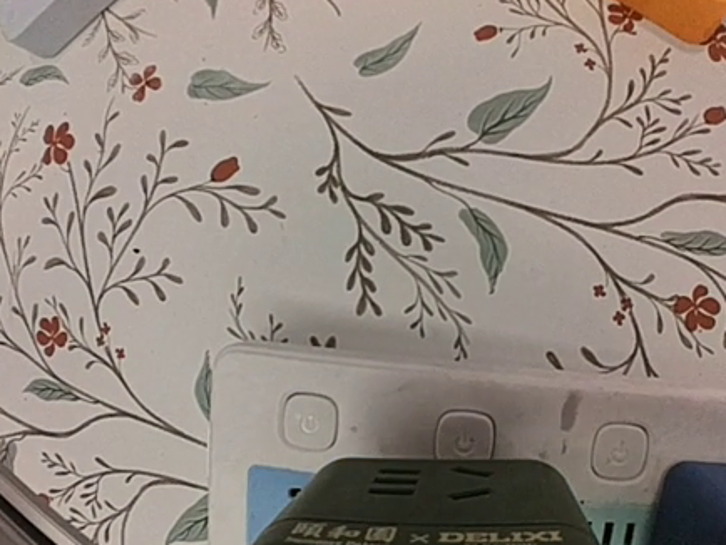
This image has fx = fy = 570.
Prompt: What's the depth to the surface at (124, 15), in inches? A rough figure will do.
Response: 8

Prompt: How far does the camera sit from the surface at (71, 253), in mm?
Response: 204

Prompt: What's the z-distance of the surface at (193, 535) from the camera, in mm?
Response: 185

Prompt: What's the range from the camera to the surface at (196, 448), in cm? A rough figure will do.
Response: 19

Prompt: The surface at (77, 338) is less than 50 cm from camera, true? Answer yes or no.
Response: Yes

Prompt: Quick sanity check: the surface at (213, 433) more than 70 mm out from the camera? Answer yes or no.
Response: Yes

